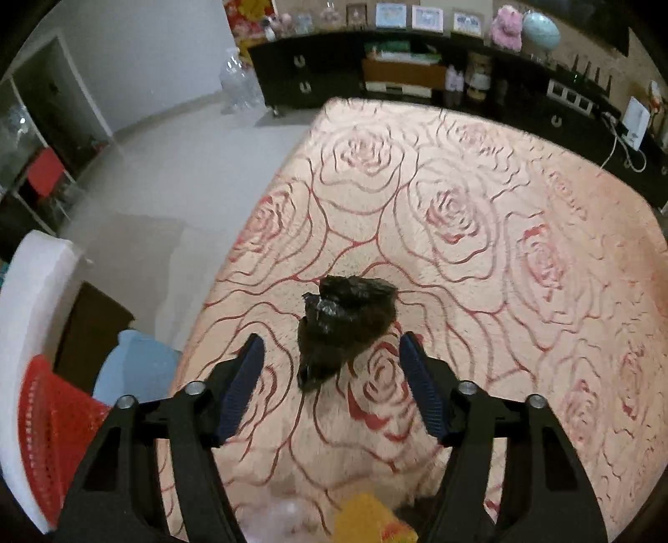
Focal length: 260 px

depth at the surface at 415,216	8.1 inches.
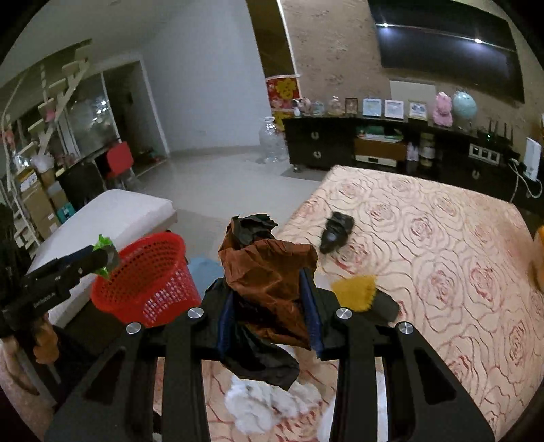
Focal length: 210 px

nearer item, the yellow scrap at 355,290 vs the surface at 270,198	The yellow scrap at 355,290.
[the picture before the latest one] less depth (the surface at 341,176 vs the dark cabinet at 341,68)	The surface at 341,176.
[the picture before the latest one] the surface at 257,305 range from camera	7.3 inches.
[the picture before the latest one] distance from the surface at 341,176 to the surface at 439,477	10.4 inches.
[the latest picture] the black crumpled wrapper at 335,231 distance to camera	13.1 inches.
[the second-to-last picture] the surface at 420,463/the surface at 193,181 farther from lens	The surface at 193,181.
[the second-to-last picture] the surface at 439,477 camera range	4.4 inches.
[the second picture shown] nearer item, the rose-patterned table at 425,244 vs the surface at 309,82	The rose-patterned table at 425,244.
